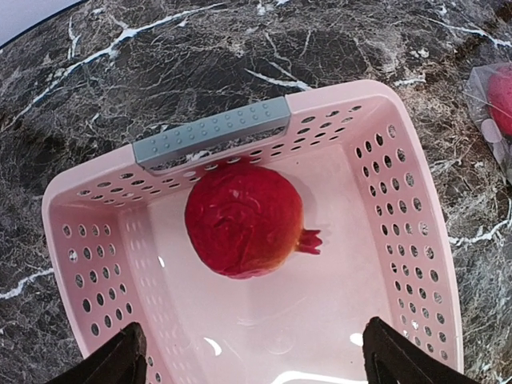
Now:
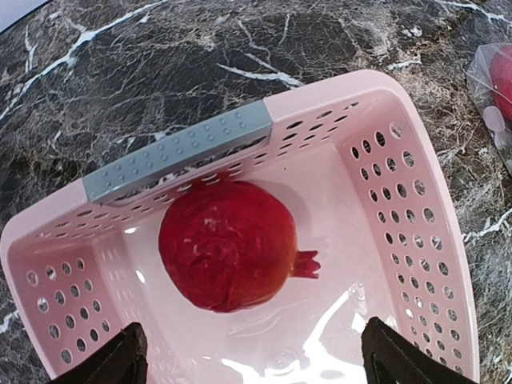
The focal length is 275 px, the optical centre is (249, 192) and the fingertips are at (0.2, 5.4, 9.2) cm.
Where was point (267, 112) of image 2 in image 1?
[287, 105]
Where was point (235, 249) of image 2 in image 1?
[253, 215]
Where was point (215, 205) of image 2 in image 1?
[239, 178]
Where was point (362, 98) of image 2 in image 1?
[364, 103]
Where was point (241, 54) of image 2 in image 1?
[266, 62]
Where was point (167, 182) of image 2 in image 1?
[199, 159]
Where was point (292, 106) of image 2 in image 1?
[307, 103]
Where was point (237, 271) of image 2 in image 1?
[252, 233]
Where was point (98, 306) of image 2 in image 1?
[117, 270]
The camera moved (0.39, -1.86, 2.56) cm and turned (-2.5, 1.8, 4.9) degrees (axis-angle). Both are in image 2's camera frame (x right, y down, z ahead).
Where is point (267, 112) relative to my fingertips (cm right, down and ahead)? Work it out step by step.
In image 1: (287, 105)
Lens distortion: small
Without the rotation = (287, 105) rotated by (2.5, -1.8, -4.9) degrees = (271, 89)
Parallax in y = 89 − 112 = -23 px
Pixels from centre = 89 − 192 = -103 px
Depth = (focal length × move down − pixels from centre × move ahead) ÷ parallax = (275 × (-1.86) − (-103) × 2.56) ÷ (-23) = (-511.5 − (-263.68)) ÷ (-23) = -247.82 ÷ (-23) = 10.8 cm
Right of the camera ≈ 0.7 cm
Down from the camera ≈ -3.3 cm
Offset = (right, down, depth) − fingertips = (0.7, -3.3, 10.8) − (0.2, 5.4, 9.2) = (0.5, -8.7, 1.6) cm
Between the fingers? no
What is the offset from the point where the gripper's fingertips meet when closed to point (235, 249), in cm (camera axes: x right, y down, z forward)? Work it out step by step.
In image 1: (253, 215)
Lens distortion: small
Without the rotation = (253, 215) rotated by (2.5, -1.8, -4.9) degrees = (246, 203)
Parallax in y = 203 − 249 = -46 px
Pixels from centre = 203 − 192 = 11 px
Depth = (focal length × move down − pixels from centre × move ahead) ÷ parallax = (275 × (-1.86) − 11 × 2.56) ÷ (-46) = (-511.5 − 28.16) ÷ (-46) = -539.66 ÷ (-46) = 11.7 cm
Right of the camera = (x − centre x) × depth ÷ focal length = (235 − 249) × 11.7 ÷ 275 = -0.6 cm
Down from the camera = (y − centre y) × depth ÷ focal length = (249 − 192) × 11.7 ÷ 275 = 2.4 cm
Offset = (right, down, depth) − fingertips = (-0.6, 2.4, 11.7) − (0.2, 5.4, 9.2) = (-0.8, -3.0, 2.5) cm
Between the fingers? no
